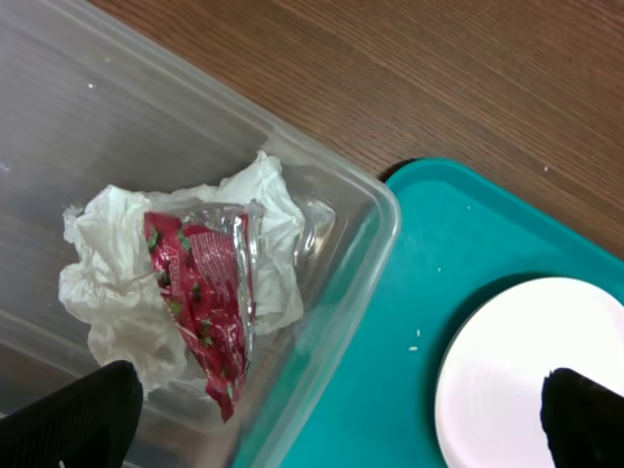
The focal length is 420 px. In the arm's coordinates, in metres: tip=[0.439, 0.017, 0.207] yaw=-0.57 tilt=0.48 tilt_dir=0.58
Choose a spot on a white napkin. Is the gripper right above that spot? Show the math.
White napkin: pixel (109, 293)
Going straight down, the gripper lands at: (284, 281)
Gap right in the image ≈ -0.101 m
Gap up in the image ≈ -0.005 m
Image right, in the arm's axes = (cos(yaw), sin(yaw)) = (cos(-0.57), sin(-0.57)) = (0.842, -0.540)
Image up, in the arm's axes = (-sin(yaw), cos(yaw)) = (0.540, 0.842)
Move = gap right · image right + gap up · image up = -0.101 · (0.842, -0.540) + (-0.005) · (0.540, 0.842) = (-0.088, 0.050) m
New position = tip + move = (0.439, 0.017) + (-0.088, 0.050) = (0.351, 0.067) m
Distance to move = √((-0.088)² + 0.050²) = 0.101 m
Lined up (within 0.02 m)? 0.101 ≥ 0.02, so no
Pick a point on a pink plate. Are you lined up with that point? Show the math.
Pink plate: pixel (554, 324)
Going straight down, the gripper lands at: (284, 281)
Gap right in the image ≈ 0.218 m
Gap up in the image ≈ -0.042 m
Image right, in the arm's axes = (cos(yaw), sin(yaw)) = (cos(-0.57), sin(-0.57)) = (0.842, -0.540)
Image up, in the arm's axes = (-sin(yaw), cos(yaw)) = (0.540, 0.842)
Move = gap right · image right + gap up · image up = 0.218 · (0.842, -0.540) + (-0.042) · (0.540, 0.842) = (0.161, -0.153) m
New position = tip + move = (0.439, 0.017) + (0.161, -0.153) = (0.600, -0.136) m
Distance to move = √(0.161² + (-0.153)²) = 0.222 m
Lined up (within 0.02 m)? 0.222 ≥ 0.02, so no
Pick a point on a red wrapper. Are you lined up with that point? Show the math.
Red wrapper: pixel (202, 242)
Going straight down, the gripper lands at: (284, 281)
Gap right in the image ≈ -0.047 m
Gap up in the image ≈ 0.026 m
Image right, in the arm's axes = (cos(yaw), sin(yaw)) = (cos(-0.57), sin(-0.57)) = (0.842, -0.540)
Image up, in the arm's axes = (-sin(yaw), cos(yaw)) = (0.540, 0.842)
Move = gap right · image right + gap up · image up = -0.047 · (0.842, -0.540) + 0.026 · (0.540, 0.842) = (-0.026, 0.047) m
New position = tip + move = (0.439, 0.017) + (-0.026, 0.047) = (0.413, 0.064) m
Distance to move = √((-0.026)² + 0.047²) = 0.054 m
Lined up (within 0.02 m)? 0.054 ≥ 0.02, so no
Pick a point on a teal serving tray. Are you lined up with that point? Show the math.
Teal serving tray: pixel (479, 242)
Going straight down, the gripper lands at: (284, 281)
Gap right in the image ≈ 0.153 m
Gap up in the image ≈ 0.024 m
Image right, in the arm's axes = (cos(yaw), sin(yaw)) = (cos(-0.57), sin(-0.57)) = (0.842, -0.540)
Image up, in the arm's axes = (-sin(yaw), cos(yaw)) = (0.540, 0.842)
Move = gap right · image right + gap up · image up = 0.153 · (0.842, -0.540) + 0.024 · (0.540, 0.842) = (0.142, -0.062) m
New position = tip + move = (0.439, 0.017) + (0.142, -0.062) = (0.581, -0.045) m
Distance to move = √(0.142² + (-0.062)²) = 0.155 m
Lined up (within 0.02 m)? 0.155 ≥ 0.02, so no
